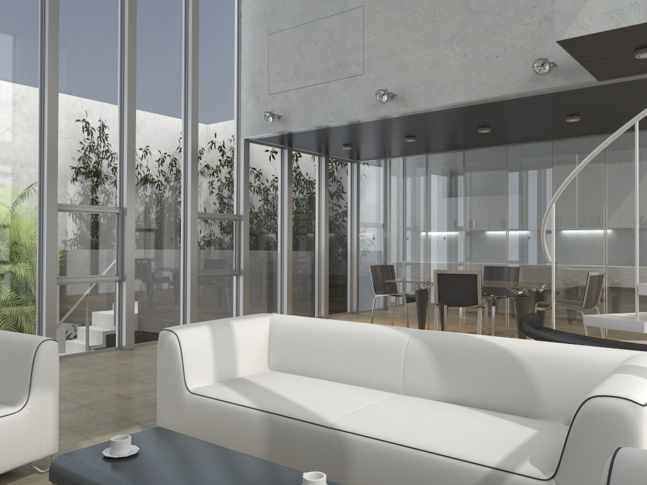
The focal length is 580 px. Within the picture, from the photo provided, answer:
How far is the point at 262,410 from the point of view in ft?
9.59

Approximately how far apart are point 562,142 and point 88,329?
21.6 feet

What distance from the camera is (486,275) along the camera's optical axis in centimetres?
810

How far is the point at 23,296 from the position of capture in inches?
227

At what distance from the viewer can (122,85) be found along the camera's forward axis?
21.7ft

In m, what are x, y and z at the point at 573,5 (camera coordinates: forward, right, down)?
(4.14, 1.80, -1.71)

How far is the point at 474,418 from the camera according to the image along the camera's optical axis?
2.70 m

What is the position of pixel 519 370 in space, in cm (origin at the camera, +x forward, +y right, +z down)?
(281, 96, 63)

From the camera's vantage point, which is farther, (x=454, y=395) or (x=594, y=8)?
(x=594, y=8)

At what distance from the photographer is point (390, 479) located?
2431 millimetres

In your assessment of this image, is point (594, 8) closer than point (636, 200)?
No

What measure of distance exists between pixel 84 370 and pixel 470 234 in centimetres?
578

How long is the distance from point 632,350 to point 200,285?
5751mm

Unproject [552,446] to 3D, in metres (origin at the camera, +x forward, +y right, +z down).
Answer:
(2.33, 0.93, 0.83)

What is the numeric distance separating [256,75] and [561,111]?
3.94 metres

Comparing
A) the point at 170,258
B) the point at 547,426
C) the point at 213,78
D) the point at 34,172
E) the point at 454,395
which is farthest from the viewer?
the point at 213,78

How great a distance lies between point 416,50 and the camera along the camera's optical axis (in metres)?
6.34

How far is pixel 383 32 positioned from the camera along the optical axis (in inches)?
260

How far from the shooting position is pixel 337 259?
32.5ft

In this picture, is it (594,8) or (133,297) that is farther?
(133,297)

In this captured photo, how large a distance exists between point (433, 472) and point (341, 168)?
315 inches

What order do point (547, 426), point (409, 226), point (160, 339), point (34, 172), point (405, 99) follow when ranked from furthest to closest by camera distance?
point (409, 226), point (405, 99), point (34, 172), point (160, 339), point (547, 426)

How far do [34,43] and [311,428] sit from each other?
5.15 meters
